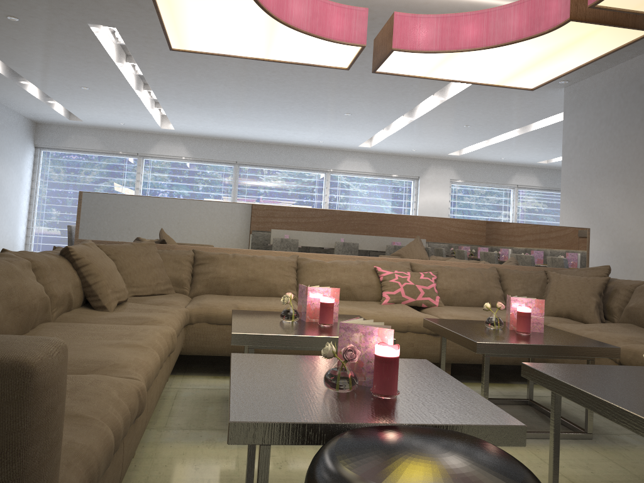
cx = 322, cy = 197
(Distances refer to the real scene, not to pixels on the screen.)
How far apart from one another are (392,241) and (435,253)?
1.13 ft

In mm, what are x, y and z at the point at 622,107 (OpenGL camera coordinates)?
(2612, 786, -4826)

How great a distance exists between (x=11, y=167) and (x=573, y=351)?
8.97 meters

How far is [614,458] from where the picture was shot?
7.25 feet

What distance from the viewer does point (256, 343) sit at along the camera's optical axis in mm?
2155

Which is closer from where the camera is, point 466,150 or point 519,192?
point 466,150

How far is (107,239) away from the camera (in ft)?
12.3

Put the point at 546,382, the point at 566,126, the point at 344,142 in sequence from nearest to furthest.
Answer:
the point at 546,382
the point at 566,126
the point at 344,142

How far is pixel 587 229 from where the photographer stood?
431cm

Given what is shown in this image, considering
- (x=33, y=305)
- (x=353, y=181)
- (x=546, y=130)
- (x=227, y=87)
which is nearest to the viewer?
(x=33, y=305)

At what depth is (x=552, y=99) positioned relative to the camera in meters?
6.18

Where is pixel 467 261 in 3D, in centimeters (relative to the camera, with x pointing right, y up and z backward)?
(108, -48, -414)

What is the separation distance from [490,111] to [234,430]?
6.38 metres

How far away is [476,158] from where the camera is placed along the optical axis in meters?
10.6

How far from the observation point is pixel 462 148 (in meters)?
9.61

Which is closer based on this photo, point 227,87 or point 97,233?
point 97,233

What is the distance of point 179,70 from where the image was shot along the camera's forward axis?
5991 millimetres

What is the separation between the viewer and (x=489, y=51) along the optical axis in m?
3.14

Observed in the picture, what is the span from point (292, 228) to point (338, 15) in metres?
1.53

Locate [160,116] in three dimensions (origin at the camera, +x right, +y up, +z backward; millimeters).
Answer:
(-2735, 1386, -9428)

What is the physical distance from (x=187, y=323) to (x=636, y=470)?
212 cm

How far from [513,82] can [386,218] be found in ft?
4.18

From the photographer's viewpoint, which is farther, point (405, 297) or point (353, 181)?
point (353, 181)
